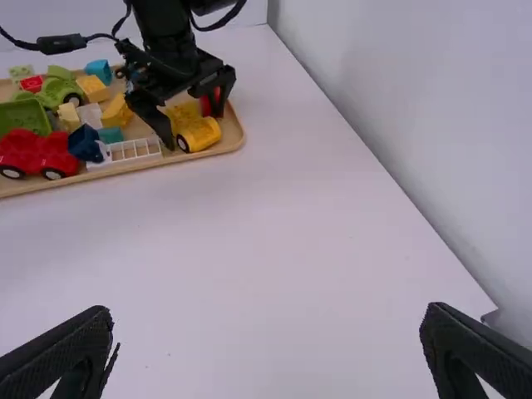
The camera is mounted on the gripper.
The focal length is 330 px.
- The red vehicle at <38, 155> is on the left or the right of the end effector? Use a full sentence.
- With the gripper as reference, the red vehicle at <38, 155> sits to the left.
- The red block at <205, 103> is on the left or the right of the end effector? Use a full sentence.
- With the gripper as reference, the red block at <205, 103> sits to the left.
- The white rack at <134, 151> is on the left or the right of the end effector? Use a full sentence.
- With the gripper as reference, the white rack at <134, 151> sits to the left.
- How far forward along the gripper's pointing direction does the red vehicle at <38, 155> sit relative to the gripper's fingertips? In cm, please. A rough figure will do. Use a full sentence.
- The forward distance from the fingertips along the approach axis to the red vehicle at <38, 155> is 31 centimetres.
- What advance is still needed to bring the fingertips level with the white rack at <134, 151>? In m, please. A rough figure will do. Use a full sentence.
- The white rack at <134, 151> lies ahead of the gripper tips, along the gripper axis, by 0.36 metres.
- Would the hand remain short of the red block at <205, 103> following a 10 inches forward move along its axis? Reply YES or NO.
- YES
